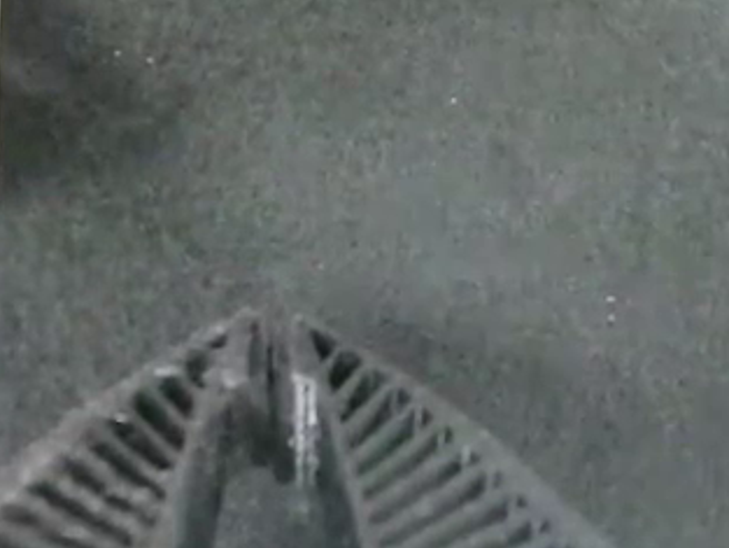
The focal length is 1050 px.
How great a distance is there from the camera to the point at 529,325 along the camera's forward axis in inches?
7.30

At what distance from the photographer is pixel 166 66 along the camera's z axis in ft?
0.58

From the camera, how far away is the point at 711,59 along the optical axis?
207 millimetres

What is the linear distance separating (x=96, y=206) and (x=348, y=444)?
7.9 cm

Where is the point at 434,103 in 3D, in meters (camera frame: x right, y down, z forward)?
(0.013, -0.031, 0.189)

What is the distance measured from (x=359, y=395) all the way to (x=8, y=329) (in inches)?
2.75

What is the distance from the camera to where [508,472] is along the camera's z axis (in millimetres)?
103

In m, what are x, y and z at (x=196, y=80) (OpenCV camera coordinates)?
(-0.029, -0.033, 0.179)

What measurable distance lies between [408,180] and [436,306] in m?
0.02

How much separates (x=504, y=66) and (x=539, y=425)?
6.6cm

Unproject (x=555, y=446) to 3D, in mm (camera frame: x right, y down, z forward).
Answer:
(33, 29, 182)

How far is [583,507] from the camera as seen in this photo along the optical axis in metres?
0.18

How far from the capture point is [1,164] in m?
0.17

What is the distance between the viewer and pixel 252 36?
18.3 centimetres

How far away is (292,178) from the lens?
0.589 feet

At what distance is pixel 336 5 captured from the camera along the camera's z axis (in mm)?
189

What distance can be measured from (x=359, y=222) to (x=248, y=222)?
0.064 ft

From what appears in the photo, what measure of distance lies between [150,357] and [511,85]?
0.271 feet
